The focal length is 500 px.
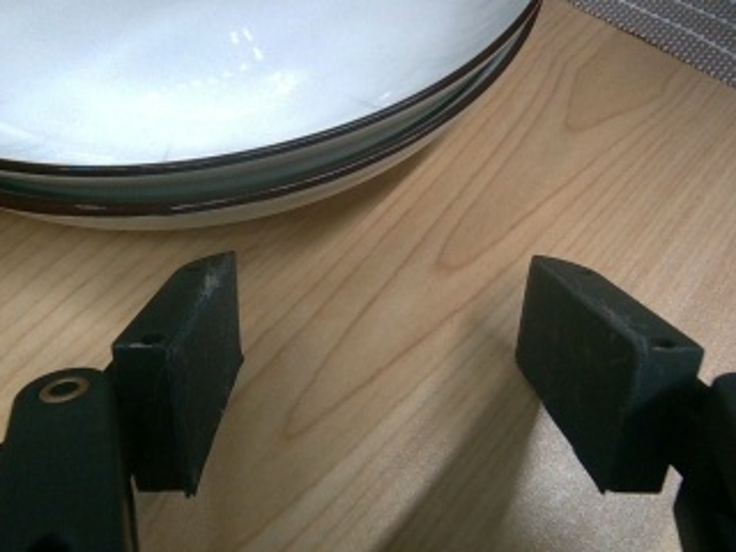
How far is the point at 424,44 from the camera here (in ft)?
0.432

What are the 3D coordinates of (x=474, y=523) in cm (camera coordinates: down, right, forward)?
(4.5, 1.9, 9.2)

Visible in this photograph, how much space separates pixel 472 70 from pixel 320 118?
41 millimetres

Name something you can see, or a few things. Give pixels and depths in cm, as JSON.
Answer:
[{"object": "counter", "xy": [491, 173], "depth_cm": 13.1}, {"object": "stacked plates", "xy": [194, 127], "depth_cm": 11.8}]

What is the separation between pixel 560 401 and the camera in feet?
0.272

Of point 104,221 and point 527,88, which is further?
point 527,88

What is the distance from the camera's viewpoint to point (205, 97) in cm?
12.4

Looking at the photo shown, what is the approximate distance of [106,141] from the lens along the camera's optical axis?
0.112m

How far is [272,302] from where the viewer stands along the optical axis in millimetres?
110

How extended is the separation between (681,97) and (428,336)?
0.107m

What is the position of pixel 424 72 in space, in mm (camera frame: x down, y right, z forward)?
(-50, 14, 124)

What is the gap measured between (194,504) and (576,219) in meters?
0.106

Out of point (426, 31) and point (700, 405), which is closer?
point (700, 405)

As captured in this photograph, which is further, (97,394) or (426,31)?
(426,31)

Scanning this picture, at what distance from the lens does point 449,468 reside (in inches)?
3.79

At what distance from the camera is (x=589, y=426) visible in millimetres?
75

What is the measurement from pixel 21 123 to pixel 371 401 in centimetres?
9.9

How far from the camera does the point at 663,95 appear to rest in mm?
148
